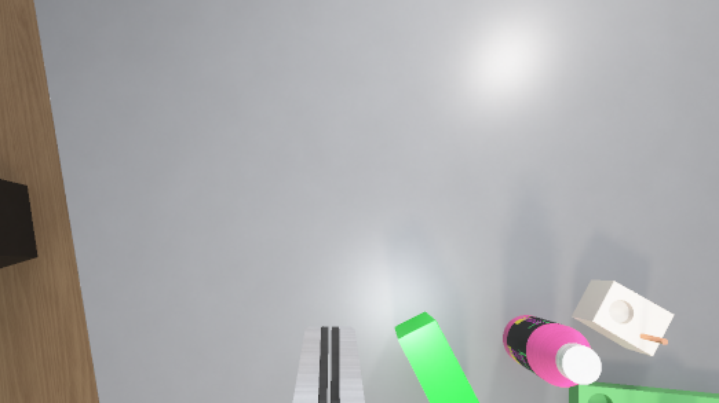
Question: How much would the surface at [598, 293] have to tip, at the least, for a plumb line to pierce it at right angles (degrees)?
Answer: 89

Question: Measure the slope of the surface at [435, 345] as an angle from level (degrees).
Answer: 0

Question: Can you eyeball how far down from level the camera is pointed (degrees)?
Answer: 80

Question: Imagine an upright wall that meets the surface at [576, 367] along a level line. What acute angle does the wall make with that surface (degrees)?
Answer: 90

